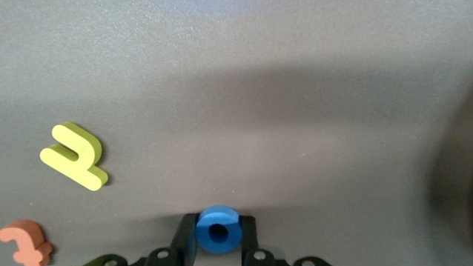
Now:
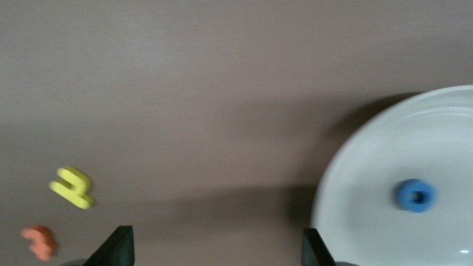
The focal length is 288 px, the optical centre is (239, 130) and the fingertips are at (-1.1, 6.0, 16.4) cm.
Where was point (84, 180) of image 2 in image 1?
[91, 143]
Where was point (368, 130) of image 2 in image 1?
out of view
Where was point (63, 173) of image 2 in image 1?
[60, 133]
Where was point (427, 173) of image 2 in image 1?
out of view
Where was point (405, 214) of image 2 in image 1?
out of view
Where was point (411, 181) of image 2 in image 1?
out of view
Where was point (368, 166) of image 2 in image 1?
out of view
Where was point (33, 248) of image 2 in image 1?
[16, 256]
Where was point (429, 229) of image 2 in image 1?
out of view
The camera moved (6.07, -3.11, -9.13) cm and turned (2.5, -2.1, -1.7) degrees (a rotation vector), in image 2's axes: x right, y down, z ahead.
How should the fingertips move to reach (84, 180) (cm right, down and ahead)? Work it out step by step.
Match in image 1: (91, 143)
Lens distortion: small
Corrected for the turn = (91, 143) rotated by (-2.5, 2.1, 1.7) degrees = (103, 151)
Disparity in y = 151 - 180 = -29 px
Pixels from centre = 151 - 130 = 21 px
Depth = (focal length · move down - pixels from centre · move ahead) / disparity = (288 · (-3.11) - 21 · (-9.13)) / (-29) = (-895.68 - (-191.73)) / (-29) = -703.95 / (-29) = 24.3 cm
Right of the camera = (x - centre x) · depth / focal length = (84 - 239) · 24.3 / 288 = -13.1 cm
Down from the camera = (y - centre y) · depth / focal length = (180 - 130) · 24.3 / 288 = 4.2 cm
Offset = (right, down, depth) - fingertips = (-13.1, 4.2, 24.3) - (-1.1, 6.0, 16.4) = (-12.0, -1.8, 7.9) cm
Between the fingers? no
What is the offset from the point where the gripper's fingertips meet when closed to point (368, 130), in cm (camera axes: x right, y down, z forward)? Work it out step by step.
Match in image 1: out of view, so can't triangulate
Depth ≈ 19.9 cm
Right of the camera = (x - centre x) · depth / focal length = (368 - 239) · 19.9 / 288 = 8.9 cm
Down from the camera = (y - centre y) · depth / focal length = (130 - 130) · 19.9 / 288 = 0.0 cm
Offset = (right, down, depth) - fingertips = (8.9, 0.0, 19.9) - (-1.1, 6.0, 16.4) = (10.0, -6.0, 3.5) cm
Between the fingers? no
